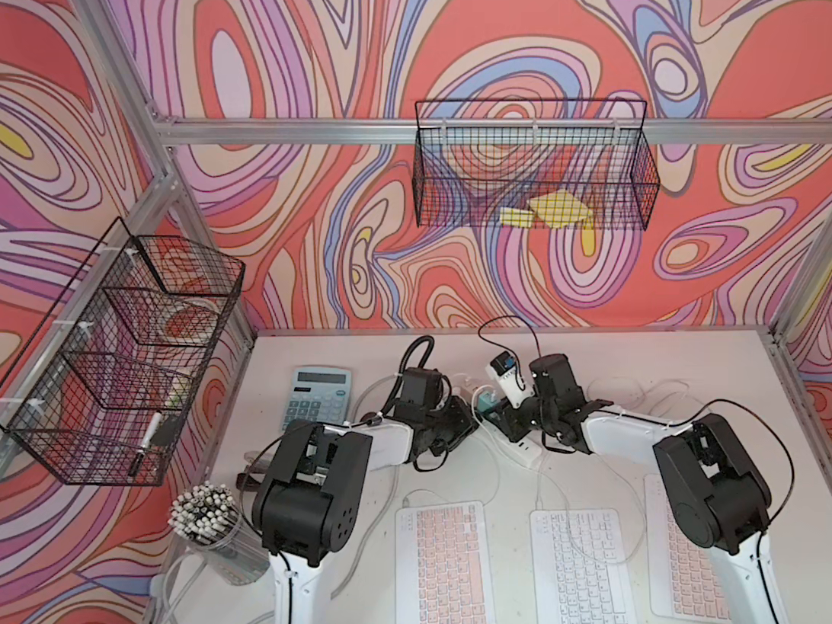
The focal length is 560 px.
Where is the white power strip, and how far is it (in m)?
(528, 449), 1.013 m
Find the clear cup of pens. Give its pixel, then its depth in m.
(205, 515), 0.752 m
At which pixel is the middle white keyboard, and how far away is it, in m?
(587, 618), 0.843 m
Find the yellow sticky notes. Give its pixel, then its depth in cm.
(558, 209), 92.8 cm
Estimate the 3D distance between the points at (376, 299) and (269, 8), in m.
0.543
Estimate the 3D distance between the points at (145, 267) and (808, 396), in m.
1.256
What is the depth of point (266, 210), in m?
1.044
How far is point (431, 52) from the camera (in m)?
0.849
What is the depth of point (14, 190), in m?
0.661
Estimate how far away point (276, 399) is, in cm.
111.4
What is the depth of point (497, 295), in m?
1.205
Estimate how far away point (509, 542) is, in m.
0.925
